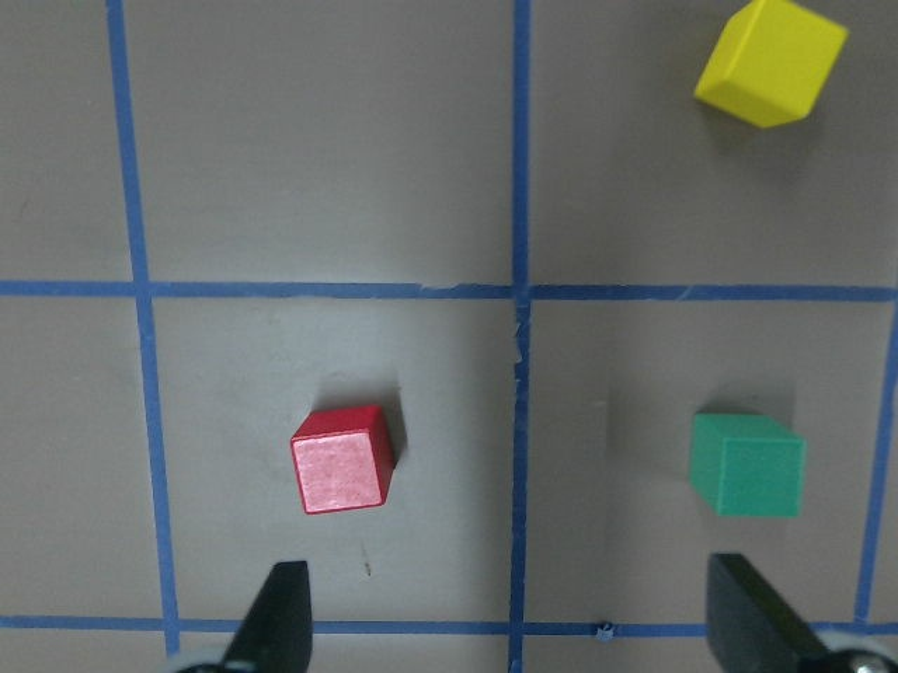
the red block located at (x=344, y=461) lateral displacement from the gripper axis (inches; use signs: + is right)	-2.8
the green block located at (x=747, y=468) left/right of gripper	right
lens-to-green block located at (x=747, y=468) distance (inches)	14.6
